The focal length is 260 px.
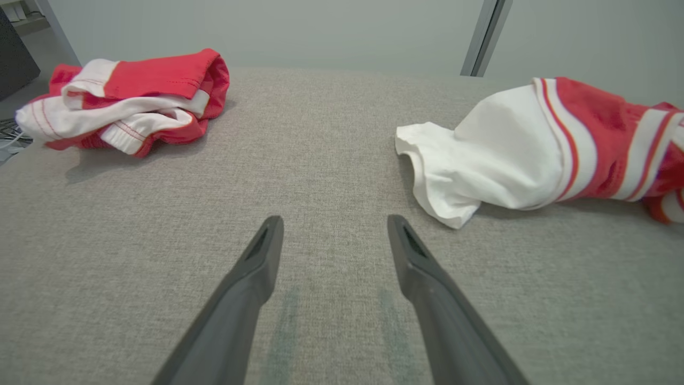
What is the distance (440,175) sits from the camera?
0.154m

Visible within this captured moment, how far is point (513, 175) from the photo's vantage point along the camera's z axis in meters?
0.153

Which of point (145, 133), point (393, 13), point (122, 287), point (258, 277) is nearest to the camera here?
point (258, 277)

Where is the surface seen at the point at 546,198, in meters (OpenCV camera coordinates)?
(0.120, -0.003, 0.151)

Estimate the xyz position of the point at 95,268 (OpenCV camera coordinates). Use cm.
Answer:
(-13.9, 3.6, 14.1)

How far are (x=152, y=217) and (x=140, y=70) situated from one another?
0.125 metres

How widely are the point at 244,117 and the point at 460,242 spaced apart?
216 mm

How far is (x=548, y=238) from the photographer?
0.529 feet

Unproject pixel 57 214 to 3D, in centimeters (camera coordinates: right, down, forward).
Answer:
(-19.0, 0.7, 16.5)

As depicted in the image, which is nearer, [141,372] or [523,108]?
[141,372]

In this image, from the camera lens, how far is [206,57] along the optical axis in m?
0.223

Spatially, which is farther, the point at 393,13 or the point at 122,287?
the point at 393,13

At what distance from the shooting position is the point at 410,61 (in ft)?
2.077

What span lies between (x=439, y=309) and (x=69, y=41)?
0.956m

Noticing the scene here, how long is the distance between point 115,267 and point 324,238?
119 millimetres

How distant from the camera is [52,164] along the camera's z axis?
0.658 feet

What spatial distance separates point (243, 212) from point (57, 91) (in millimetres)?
196

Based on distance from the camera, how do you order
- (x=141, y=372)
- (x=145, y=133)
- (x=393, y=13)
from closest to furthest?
(x=141, y=372), (x=145, y=133), (x=393, y=13)

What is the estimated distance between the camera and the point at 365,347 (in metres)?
0.121

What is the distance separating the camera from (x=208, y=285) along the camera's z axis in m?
0.137

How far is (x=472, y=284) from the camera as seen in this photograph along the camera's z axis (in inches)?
5.54

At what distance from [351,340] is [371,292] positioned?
0.026 m

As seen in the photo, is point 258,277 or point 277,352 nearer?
point 258,277
